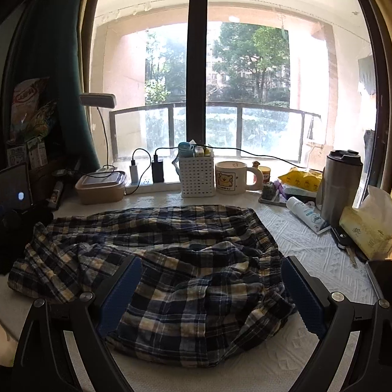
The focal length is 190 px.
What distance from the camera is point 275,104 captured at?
177.6 centimetres

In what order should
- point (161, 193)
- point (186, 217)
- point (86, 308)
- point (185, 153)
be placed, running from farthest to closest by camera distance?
point (161, 193) > point (185, 153) > point (186, 217) > point (86, 308)

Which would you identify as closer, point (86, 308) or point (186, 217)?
point (86, 308)

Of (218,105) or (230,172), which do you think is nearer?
(230,172)

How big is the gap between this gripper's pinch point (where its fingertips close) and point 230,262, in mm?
111

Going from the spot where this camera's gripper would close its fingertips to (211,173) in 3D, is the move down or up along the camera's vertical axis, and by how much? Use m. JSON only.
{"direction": "up", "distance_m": 0.104}

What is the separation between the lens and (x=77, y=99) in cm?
46.2

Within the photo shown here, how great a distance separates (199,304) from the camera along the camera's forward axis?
0.171m

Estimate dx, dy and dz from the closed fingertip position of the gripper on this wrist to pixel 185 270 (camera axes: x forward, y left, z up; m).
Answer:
(0.101, 0.026, -0.052)

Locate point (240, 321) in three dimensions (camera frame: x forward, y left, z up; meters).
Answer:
(0.163, -0.046, -0.136)

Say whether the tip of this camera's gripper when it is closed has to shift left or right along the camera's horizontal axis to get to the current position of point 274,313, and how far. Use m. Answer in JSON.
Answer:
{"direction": "right", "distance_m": 0.063}

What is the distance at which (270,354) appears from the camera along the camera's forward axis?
0.131 metres

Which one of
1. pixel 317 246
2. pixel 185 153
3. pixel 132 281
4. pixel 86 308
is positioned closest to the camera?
pixel 86 308

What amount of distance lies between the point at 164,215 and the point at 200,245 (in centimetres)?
11.5

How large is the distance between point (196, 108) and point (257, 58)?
1735 millimetres

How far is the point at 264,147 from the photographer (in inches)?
79.28

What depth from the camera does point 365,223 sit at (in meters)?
0.228

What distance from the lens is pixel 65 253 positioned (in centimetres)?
23.6

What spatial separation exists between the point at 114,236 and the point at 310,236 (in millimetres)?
399

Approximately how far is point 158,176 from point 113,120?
1.907 m

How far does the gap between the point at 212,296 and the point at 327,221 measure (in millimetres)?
324

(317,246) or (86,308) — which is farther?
(317,246)

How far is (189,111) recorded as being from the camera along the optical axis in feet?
1.890

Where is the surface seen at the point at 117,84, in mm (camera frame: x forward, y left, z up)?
(1796, 958, 1328)

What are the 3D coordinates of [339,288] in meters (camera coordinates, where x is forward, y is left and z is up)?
(0.188, -0.211, -0.136)

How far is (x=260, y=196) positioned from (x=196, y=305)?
40.2 centimetres

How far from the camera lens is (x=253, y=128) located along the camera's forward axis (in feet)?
6.342
